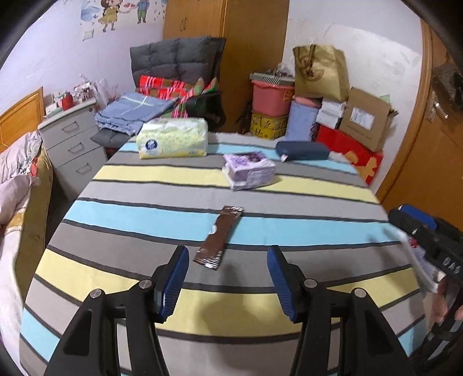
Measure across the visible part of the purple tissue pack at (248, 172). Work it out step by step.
True span ≈ 5.9 cm
Endpoints: (247, 152), (250, 189)
Span in the image = √((250 − 247)² + (189 − 152)²) = 37 px
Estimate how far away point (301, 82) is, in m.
0.744
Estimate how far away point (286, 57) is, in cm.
86.4
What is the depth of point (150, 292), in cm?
6.9
